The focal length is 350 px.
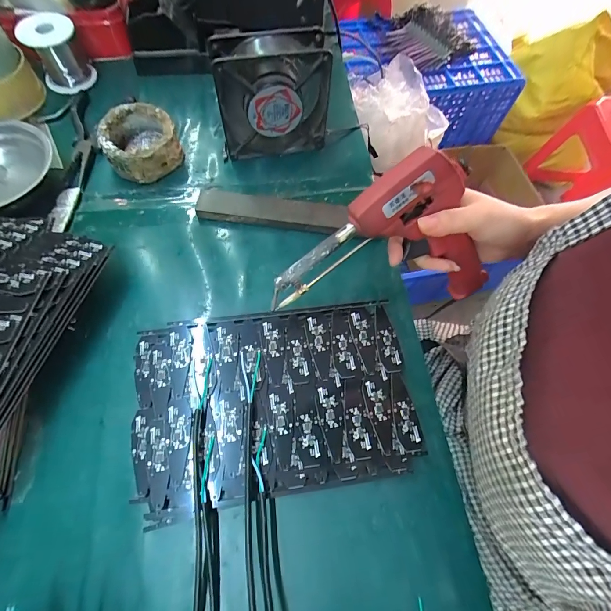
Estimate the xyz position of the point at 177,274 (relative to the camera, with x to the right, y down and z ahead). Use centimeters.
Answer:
(-13.6, -3.3, 37.1)

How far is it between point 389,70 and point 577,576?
818 millimetres

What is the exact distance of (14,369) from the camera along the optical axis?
0.901ft

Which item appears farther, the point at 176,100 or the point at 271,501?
the point at 176,100

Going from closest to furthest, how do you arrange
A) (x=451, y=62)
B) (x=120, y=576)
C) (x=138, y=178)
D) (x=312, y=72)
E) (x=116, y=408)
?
(x=120, y=576) < (x=116, y=408) < (x=312, y=72) < (x=138, y=178) < (x=451, y=62)

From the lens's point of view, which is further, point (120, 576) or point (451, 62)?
point (451, 62)

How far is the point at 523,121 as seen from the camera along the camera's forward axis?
1.16 m

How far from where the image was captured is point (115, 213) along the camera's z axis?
1.274 ft

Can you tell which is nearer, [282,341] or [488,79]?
[282,341]

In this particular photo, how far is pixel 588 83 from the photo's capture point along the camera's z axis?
112.2cm

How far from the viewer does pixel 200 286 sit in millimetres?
365

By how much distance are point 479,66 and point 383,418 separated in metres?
1.26

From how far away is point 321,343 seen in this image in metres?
0.33

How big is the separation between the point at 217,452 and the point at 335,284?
0.623 feet

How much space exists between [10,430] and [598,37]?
1704 millimetres

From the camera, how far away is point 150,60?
474mm

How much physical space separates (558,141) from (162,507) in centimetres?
135.8

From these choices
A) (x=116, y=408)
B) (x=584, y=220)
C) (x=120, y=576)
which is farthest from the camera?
(x=116, y=408)

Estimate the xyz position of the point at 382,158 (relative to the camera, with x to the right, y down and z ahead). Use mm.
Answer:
(154, -293, 694)

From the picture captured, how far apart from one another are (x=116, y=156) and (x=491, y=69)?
1.20m

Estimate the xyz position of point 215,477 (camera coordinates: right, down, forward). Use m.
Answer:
(-0.073, 0.140, 0.283)

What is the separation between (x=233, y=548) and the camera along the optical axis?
275mm

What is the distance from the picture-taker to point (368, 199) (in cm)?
27.5
